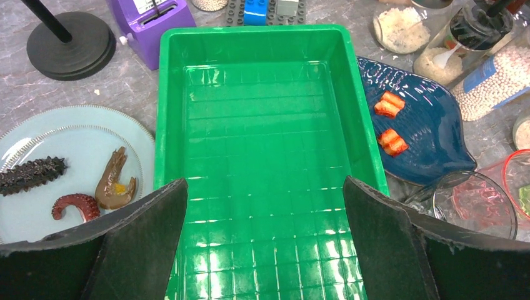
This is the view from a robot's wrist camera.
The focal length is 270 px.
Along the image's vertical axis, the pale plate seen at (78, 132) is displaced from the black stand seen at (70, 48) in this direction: down.
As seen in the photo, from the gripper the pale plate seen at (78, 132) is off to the left.
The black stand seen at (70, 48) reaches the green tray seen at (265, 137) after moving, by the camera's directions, 27.4 cm to the right, 12.7 cm down and 1.1 cm back.
